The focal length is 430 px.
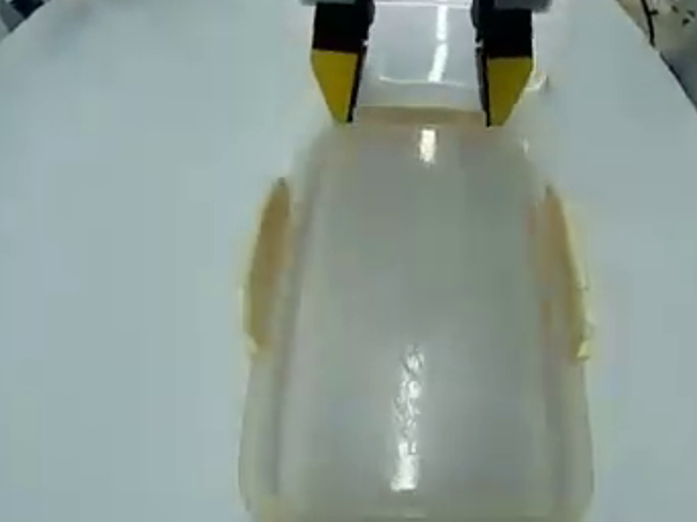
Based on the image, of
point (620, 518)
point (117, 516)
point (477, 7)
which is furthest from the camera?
point (477, 7)

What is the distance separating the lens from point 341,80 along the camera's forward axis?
6.88 inches

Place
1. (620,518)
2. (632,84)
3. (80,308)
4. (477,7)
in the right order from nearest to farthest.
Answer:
(620,518)
(477,7)
(80,308)
(632,84)

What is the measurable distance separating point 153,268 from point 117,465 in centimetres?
8.6

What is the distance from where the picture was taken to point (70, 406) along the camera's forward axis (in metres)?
0.150

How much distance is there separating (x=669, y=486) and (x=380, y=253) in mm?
135

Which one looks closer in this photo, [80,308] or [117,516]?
[117,516]

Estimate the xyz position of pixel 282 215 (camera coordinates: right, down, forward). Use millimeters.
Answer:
(-26, -18, 166)

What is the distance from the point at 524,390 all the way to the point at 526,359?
1.0 cm

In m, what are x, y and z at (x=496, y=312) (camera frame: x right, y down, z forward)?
(0.049, 0.017, 0.137)

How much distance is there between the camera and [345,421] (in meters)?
0.125

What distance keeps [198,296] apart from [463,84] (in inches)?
7.12

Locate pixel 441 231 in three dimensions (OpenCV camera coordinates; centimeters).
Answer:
(3.4, -1.1, 15.6)

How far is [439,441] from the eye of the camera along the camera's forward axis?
0.117 metres

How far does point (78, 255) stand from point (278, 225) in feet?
0.398

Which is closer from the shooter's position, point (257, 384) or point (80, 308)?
point (257, 384)

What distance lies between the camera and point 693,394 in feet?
0.391

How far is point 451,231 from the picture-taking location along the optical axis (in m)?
0.156

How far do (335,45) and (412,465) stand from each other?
0.518ft

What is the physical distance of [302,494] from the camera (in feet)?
0.378

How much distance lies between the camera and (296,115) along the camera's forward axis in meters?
0.227

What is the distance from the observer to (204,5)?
14.91 inches
